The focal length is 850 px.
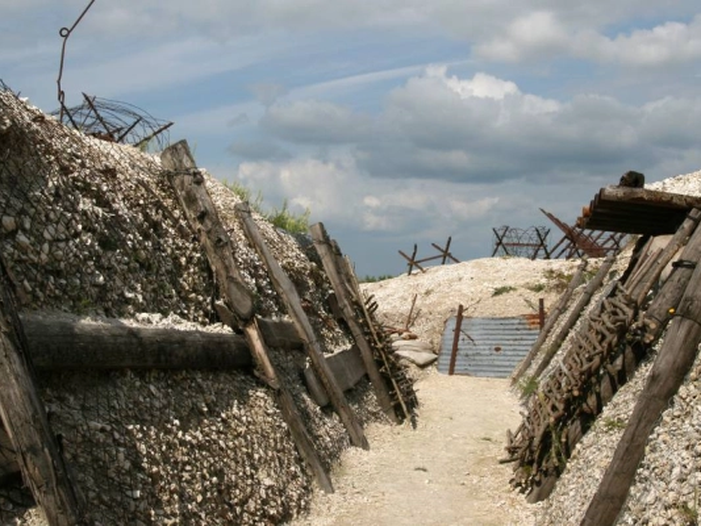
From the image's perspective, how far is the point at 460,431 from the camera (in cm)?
1198

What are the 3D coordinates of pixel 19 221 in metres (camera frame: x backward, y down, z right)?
(-6.42, -0.31, -2.49)

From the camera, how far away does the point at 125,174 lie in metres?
8.77

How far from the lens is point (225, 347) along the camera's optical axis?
27.0ft

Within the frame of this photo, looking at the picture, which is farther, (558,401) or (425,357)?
(425,357)

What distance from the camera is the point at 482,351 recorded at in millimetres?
17957

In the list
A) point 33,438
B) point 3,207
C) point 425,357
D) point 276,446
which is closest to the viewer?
point 33,438

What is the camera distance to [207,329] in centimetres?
839

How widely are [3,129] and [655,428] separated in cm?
552

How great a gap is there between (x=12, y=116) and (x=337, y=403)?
521cm

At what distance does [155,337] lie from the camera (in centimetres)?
707

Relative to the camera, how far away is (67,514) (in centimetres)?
507

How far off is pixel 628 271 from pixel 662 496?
5.88 meters

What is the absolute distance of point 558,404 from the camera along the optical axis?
8.42 meters

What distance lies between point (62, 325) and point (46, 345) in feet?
1.00

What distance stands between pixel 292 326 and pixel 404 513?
292 cm

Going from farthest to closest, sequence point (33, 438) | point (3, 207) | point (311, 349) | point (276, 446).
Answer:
point (311, 349) > point (276, 446) > point (3, 207) > point (33, 438)

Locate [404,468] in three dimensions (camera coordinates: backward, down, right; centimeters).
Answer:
(-1001, 243, 64)

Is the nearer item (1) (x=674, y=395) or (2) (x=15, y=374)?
(2) (x=15, y=374)

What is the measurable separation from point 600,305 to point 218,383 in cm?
392

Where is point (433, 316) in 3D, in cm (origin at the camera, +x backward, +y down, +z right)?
(-2113, 133, 206)

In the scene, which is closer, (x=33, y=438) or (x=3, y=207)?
(x=33, y=438)

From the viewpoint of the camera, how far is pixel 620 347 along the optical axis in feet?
26.5
